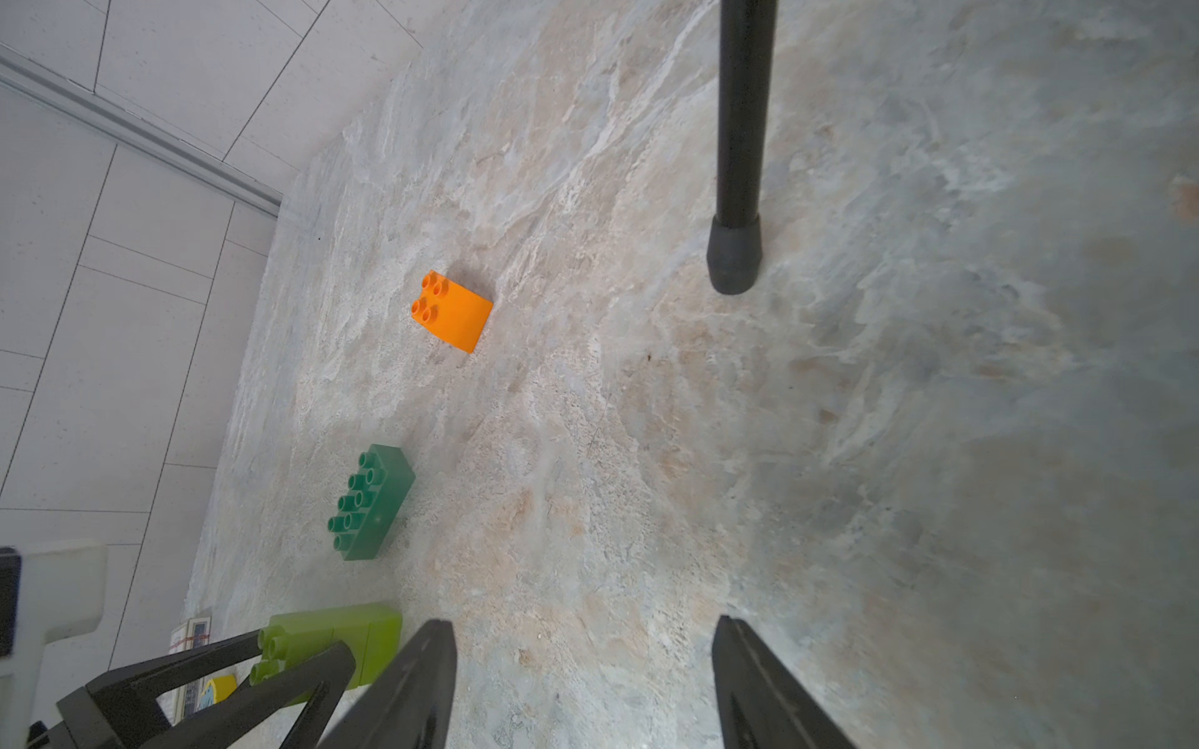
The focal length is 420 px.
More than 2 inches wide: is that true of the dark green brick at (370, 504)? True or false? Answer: false
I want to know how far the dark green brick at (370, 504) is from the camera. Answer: 10.3 inches
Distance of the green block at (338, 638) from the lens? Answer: 8.8 inches
